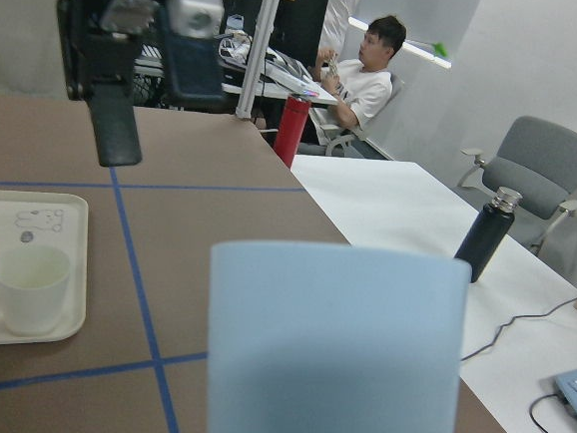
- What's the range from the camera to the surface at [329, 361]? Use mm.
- 114 mm or so.
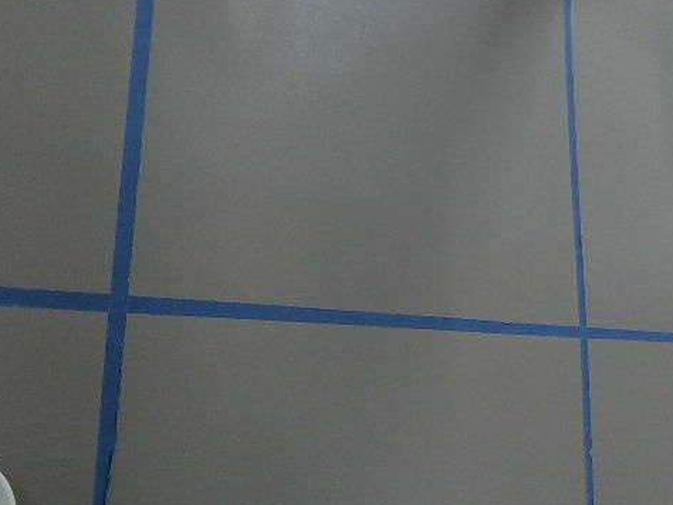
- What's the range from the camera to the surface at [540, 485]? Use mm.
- 526 mm or so.
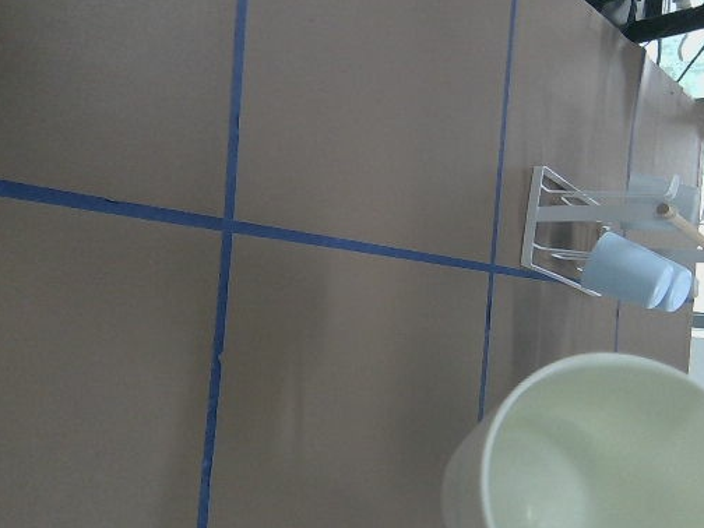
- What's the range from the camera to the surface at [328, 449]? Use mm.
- 595 mm or so.
